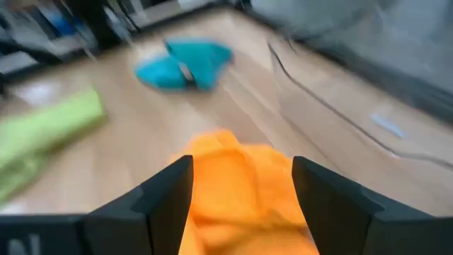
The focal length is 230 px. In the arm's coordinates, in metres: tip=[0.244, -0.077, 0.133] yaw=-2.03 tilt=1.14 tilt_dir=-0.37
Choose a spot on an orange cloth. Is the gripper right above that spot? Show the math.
Orange cloth: at (245, 220)
Where the gripper would land: below the image
Error right in the image ≈ -0.017 m
Error up in the image ≈ 0.028 m
Image right, in the arm's axes = (cos(yaw), sin(yaw)) = (cos(-2.03), sin(-2.03)) = (-0.443, -0.896)
Image up, in the arm's axes = (-sin(yaw), cos(yaw)) = (0.896, -0.443)
Move = error right × image right + error up × image up = -0.017 × (-0.443, -0.896) + 0.028 × (0.896, -0.443) = (0.033, 0.003) m
Goal = tip + move = (0.244, -0.077) + (0.033, 0.003) = (0.277, -0.074) m
Length of the move = √(0.033² + 0.003²) = 0.033 m
Lined up (within 0.02 m)? 0.033 ≥ 0.02, so no
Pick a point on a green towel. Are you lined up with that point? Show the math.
Green towel: at (37, 132)
Where the gripper would land: below the image
Error right in the image ≈ -0.350 m
Error up in the image ≈ 0.192 m
Image right, in the arm's axes = (cos(yaw), sin(yaw)) = (cos(-2.03), sin(-2.03)) = (-0.443, -0.896)
Image up, in the arm's axes = (-sin(yaw), cos(yaw)) = (0.896, -0.443)
Move = error right × image right + error up × image up = -0.350 × (-0.443, -0.896) + 0.192 × (0.896, -0.443) = (0.327, 0.229) m
Goal = tip + move = (0.244, -0.077) + (0.327, 0.229) = (0.571, 0.152) m
Length of the move = √(0.327² + 0.229²) = 0.399 m
Lined up (within 0.02 m)? 0.399 ≥ 0.02, so no
